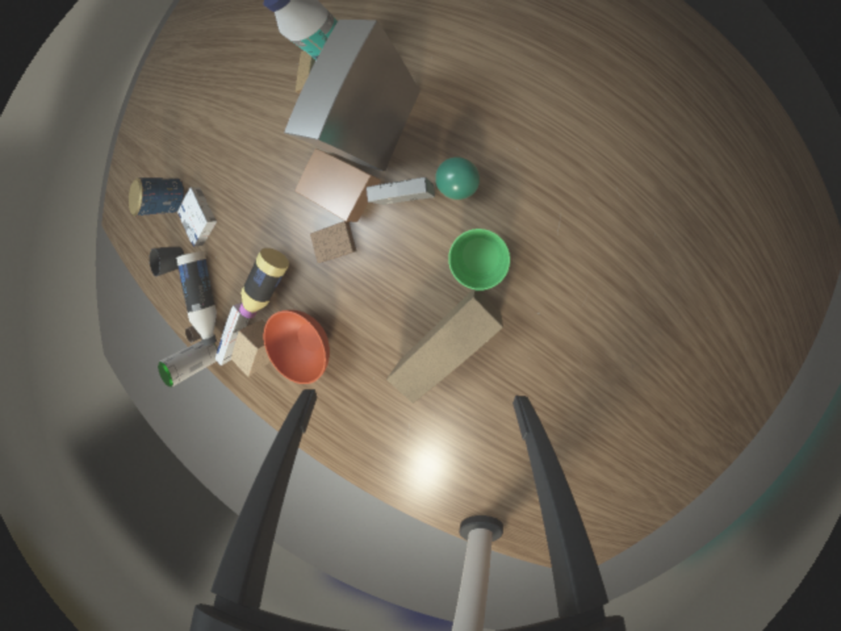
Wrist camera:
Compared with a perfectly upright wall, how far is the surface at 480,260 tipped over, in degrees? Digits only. 90
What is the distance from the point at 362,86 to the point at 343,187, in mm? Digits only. 137
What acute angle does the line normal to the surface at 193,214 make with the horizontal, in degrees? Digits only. 89
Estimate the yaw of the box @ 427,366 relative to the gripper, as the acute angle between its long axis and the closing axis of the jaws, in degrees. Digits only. 50
